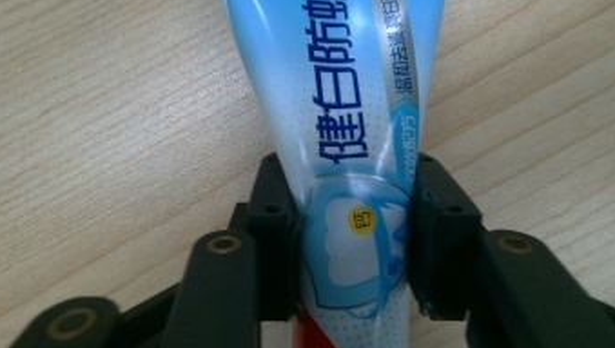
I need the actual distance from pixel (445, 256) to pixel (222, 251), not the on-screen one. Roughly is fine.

0.04 m

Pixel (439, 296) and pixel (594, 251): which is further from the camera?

Pixel (594, 251)

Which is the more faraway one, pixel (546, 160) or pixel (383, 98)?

Pixel (546, 160)

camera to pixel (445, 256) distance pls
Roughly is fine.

0.07 m

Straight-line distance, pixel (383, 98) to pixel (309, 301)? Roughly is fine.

0.04 m

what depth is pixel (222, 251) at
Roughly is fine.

0.07 m

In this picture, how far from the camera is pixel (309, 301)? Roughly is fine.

0.08 m

